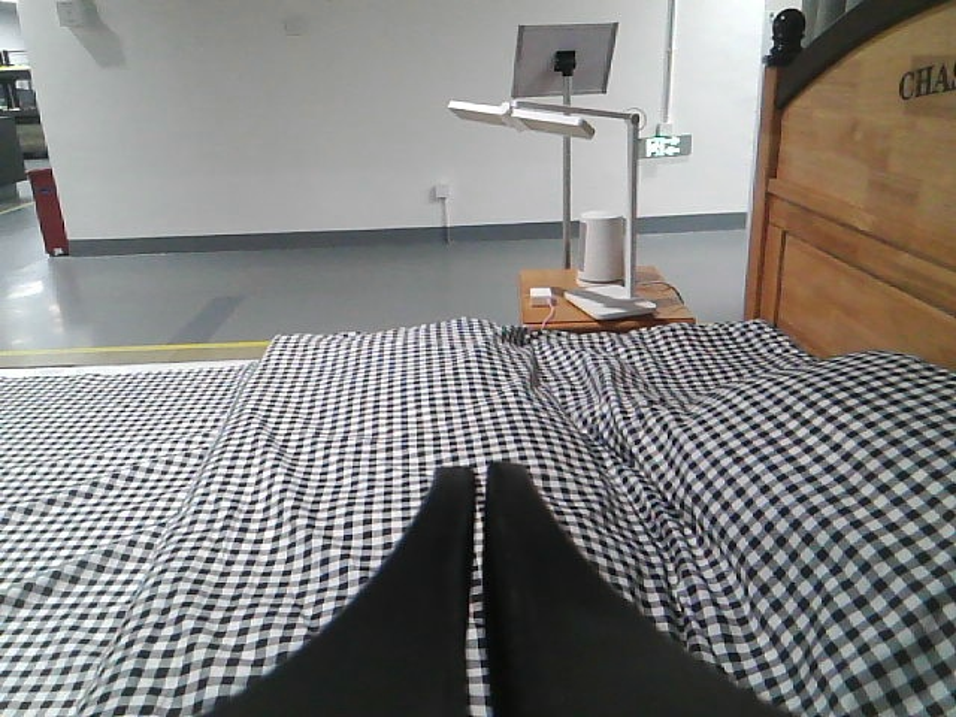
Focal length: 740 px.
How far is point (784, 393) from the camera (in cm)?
88.6
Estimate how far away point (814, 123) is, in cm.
126.7
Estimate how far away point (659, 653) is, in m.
0.069
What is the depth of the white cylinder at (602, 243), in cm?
191.2
